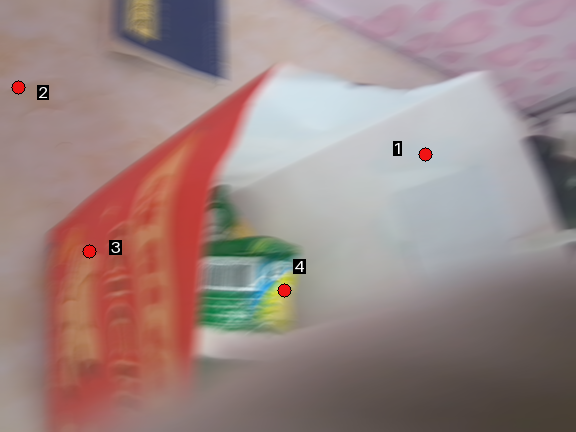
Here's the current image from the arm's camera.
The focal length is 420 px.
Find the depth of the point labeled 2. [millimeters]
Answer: 312 mm
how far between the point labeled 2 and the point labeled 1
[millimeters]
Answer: 315 mm
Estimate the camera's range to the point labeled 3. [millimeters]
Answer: 180 mm
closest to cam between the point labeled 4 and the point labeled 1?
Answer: the point labeled 1
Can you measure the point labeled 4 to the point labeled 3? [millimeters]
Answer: 99 mm
